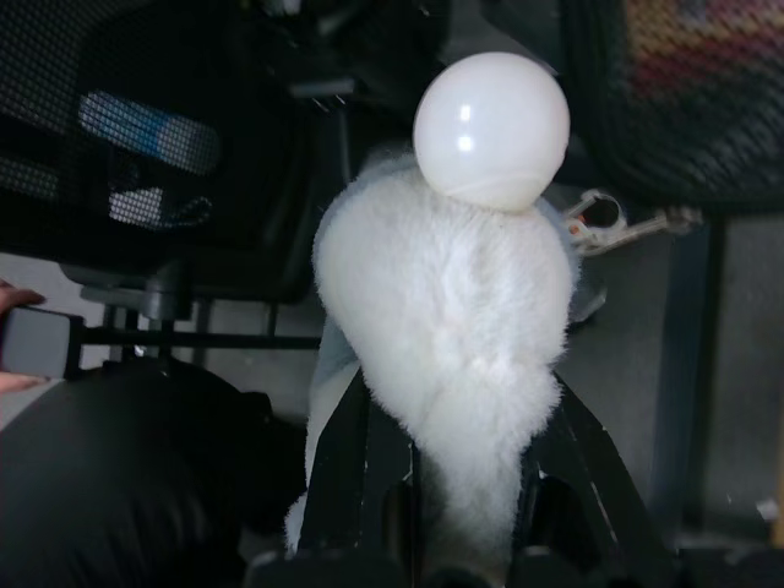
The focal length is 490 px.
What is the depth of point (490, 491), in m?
0.066
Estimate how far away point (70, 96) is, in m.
0.420
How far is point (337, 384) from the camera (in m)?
0.100
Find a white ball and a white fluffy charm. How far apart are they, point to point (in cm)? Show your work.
White ball: pixel (490, 129), depth ≈ 6.5 cm
White fluffy charm: pixel (459, 308), depth ≈ 6.5 cm
Gap across the image ≈ 2.4 cm
Depth gap = 6.5 − 6.5 = 0.0 cm
Straight-line distance = √(gap across the image² + depth gap²) = √(2.4² + 0.0²) = 2.4 cm
